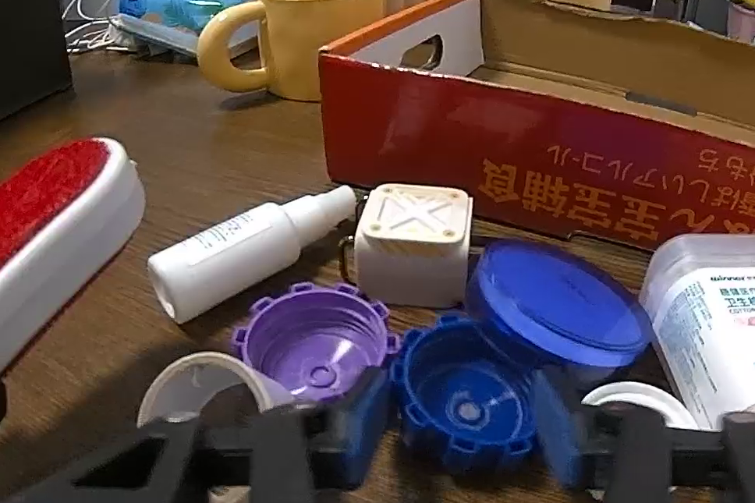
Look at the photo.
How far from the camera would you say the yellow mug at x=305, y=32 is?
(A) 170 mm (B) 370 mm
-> (B) 370 mm
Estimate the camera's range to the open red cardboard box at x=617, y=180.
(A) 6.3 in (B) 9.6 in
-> (B) 9.6 in
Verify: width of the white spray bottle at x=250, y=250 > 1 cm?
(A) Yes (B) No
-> (A) Yes
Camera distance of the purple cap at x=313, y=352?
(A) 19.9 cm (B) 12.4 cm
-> (A) 19.9 cm
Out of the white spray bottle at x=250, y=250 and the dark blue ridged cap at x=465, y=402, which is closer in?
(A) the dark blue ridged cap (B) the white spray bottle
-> (A) the dark blue ridged cap
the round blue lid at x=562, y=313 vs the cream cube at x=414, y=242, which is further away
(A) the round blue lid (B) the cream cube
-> (B) the cream cube
